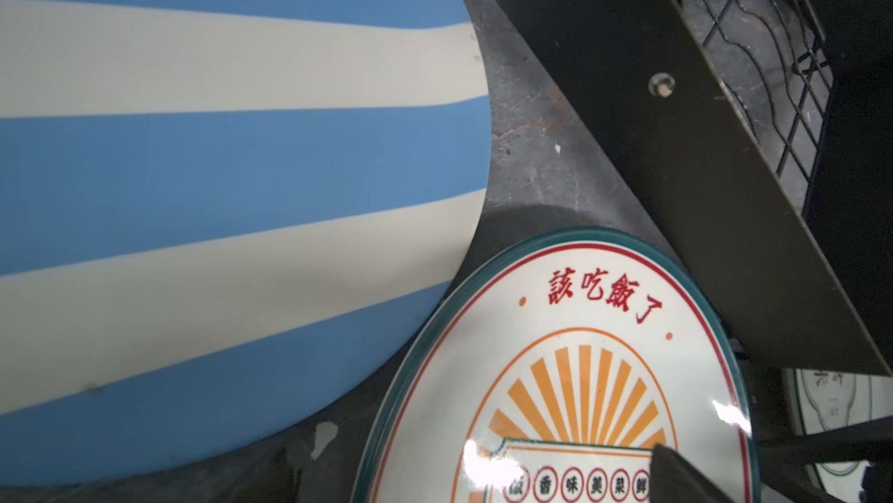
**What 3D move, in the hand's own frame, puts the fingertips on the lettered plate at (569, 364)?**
The TCP reaches the lettered plate at (569, 364) after a tool-frame translation of 1.7 inches to the right, 1.1 inches down and 2.5 inches forward.

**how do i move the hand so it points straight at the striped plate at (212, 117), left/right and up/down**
About 3.1 inches to the left and 2.7 inches up.

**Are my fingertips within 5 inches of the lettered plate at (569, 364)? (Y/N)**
Y

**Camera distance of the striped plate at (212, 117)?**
I'd say 4.6 inches.

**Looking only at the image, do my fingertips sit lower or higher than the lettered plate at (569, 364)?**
In the image, the fingertips appear lower than the lettered plate at (569, 364).

